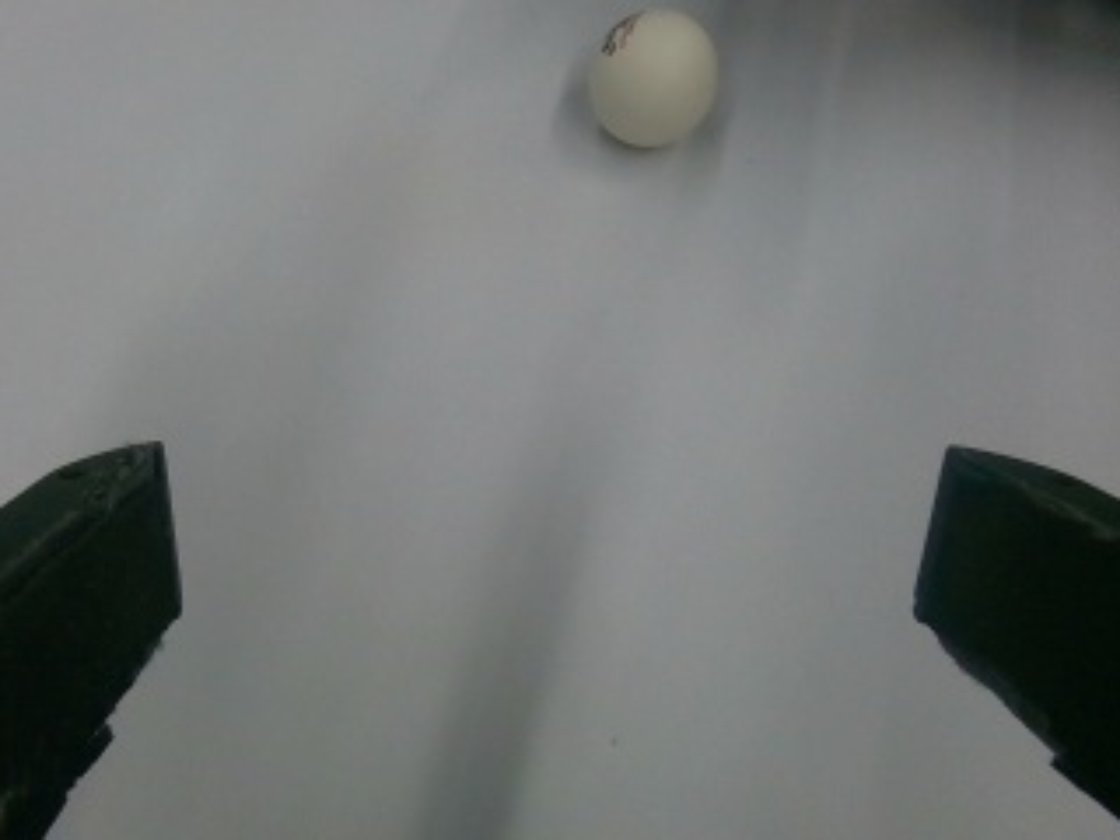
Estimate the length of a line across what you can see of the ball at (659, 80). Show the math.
True span: about 3.9 cm
Opposite edges: (586, 80), (715, 80)
Span in the image = 715 - 586 = 129 px
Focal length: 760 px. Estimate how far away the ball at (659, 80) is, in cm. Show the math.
Depth = focal length * true span / span in the image = 760 * 3.9 / 129 = 23.0 cm
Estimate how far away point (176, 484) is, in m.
0.22
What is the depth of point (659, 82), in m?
0.23
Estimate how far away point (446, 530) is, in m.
0.21
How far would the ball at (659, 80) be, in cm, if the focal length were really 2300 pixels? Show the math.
Depth = focal length * true span / span in the image = 2300 * 3.9 / 129 = 69.5 cm
